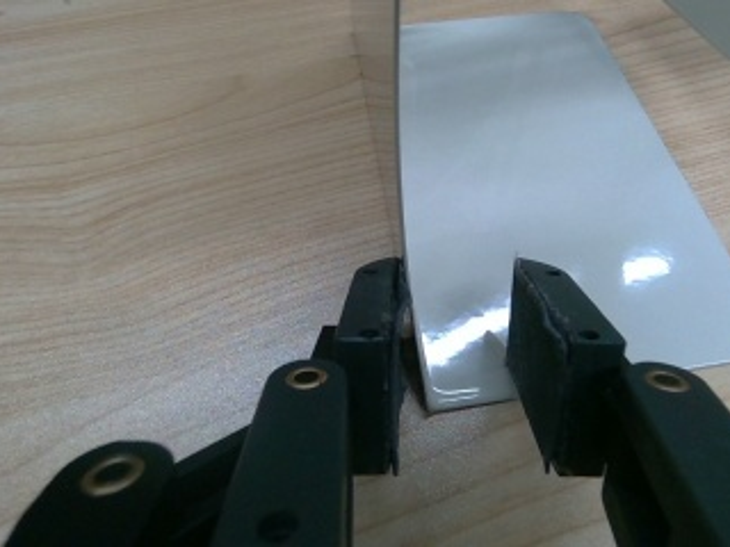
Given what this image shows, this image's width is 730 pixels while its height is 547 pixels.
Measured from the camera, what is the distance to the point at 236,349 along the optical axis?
0.371 feet

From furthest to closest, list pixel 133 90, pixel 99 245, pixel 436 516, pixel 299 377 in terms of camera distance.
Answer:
pixel 133 90, pixel 99 245, pixel 436 516, pixel 299 377

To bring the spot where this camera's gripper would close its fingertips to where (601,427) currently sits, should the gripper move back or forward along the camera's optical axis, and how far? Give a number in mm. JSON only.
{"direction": "back", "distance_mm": 43}

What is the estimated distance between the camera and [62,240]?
0.130 metres

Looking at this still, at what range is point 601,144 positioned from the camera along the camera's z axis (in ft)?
0.469

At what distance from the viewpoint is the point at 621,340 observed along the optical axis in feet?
0.217

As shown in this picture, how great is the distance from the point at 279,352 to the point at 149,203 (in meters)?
0.057

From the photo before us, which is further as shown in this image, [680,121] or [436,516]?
[680,121]

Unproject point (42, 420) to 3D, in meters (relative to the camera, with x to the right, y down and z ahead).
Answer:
(-0.065, 0.030, 0.106)

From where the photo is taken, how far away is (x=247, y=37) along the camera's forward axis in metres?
0.173

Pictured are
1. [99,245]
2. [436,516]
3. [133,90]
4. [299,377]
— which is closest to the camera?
[299,377]

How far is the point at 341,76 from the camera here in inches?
6.36

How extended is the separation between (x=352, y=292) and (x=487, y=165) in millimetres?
74

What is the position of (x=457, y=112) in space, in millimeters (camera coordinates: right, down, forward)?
(29, -50, 152)

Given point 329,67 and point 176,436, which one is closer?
point 176,436

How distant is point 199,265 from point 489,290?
0.233 ft

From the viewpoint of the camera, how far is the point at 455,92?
6.15 inches

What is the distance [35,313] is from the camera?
11.9 cm

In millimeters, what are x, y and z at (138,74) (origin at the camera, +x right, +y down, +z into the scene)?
(-72, -64, 164)

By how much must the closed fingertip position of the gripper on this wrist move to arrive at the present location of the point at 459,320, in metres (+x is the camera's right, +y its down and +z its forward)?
(0.003, 0.003, 0.002)

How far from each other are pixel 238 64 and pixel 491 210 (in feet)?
0.319

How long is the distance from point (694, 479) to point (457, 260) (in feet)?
0.262

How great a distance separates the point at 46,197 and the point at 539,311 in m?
0.129

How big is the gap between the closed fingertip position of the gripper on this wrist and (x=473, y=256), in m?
0.018

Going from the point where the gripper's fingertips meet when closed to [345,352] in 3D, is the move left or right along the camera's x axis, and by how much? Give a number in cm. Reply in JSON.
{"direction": "left", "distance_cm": 2.2}

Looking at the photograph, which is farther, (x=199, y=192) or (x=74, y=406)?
(x=199, y=192)

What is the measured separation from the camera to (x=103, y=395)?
0.356ft
